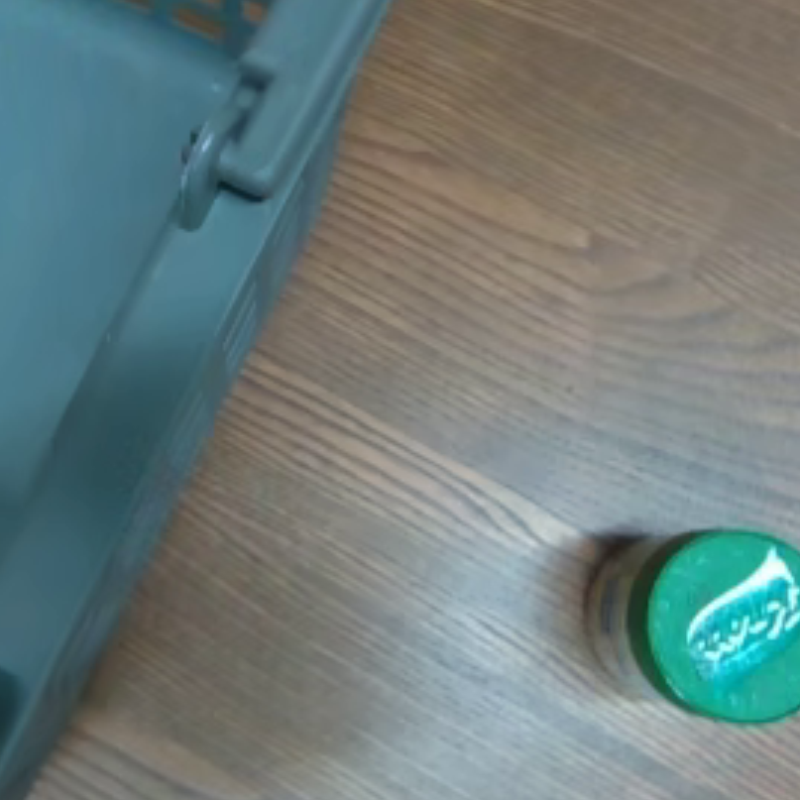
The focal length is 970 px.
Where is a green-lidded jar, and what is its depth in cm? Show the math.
Pixel: (709, 599)
Edge pixels: (715, 530), (715, 718)
Size in pixels = 718 - 530 = 188 px
True size: about 6.2 cm
Depth = focal length * true size / size in pixels = 970 * 6.2 / 188 = 32.0 cm
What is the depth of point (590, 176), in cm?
44.5
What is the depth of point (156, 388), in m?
0.152
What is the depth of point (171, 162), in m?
0.438
